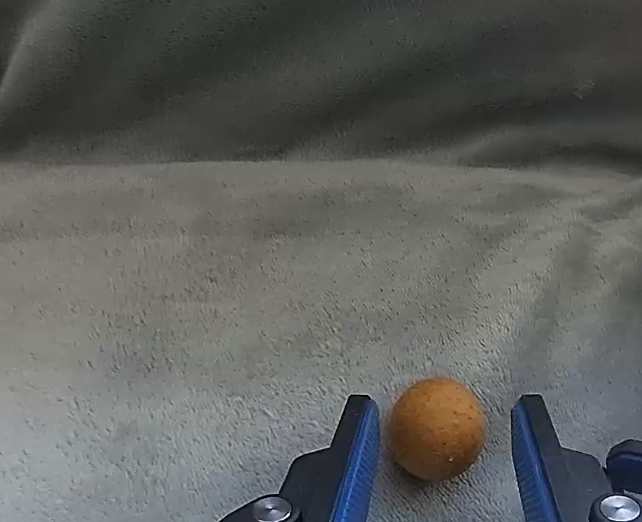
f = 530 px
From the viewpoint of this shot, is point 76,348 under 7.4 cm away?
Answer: Nope
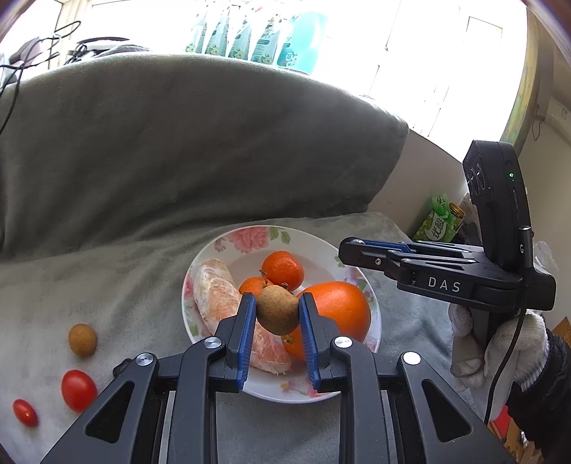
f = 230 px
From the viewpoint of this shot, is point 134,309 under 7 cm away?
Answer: Nope
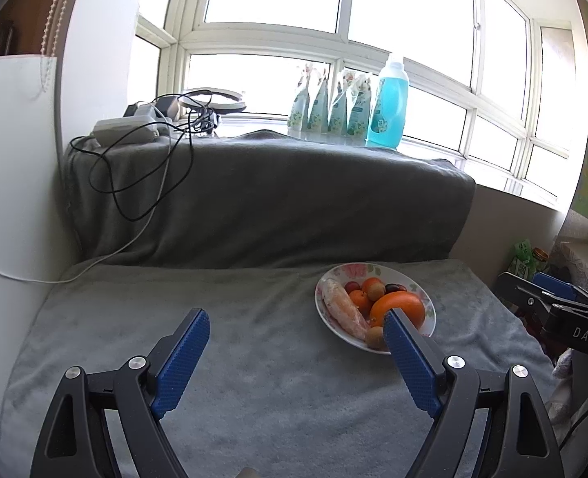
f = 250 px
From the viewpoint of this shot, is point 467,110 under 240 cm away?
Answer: Yep
